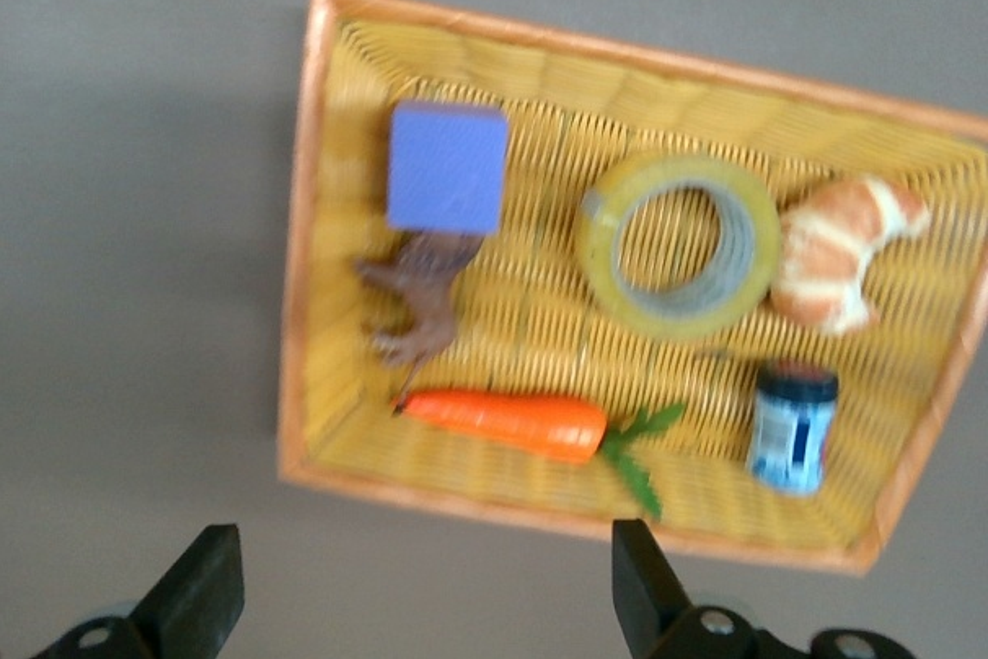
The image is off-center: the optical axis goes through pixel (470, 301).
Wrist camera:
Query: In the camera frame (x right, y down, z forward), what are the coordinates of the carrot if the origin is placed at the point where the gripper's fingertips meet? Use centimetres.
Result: (6.8, 2.3, 24.7)
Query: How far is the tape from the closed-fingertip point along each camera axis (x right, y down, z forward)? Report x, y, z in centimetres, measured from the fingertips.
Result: (16.5, -7.0, 20.4)
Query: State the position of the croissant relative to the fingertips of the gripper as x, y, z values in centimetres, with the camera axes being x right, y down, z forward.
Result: (23.0, -10.8, 19.5)
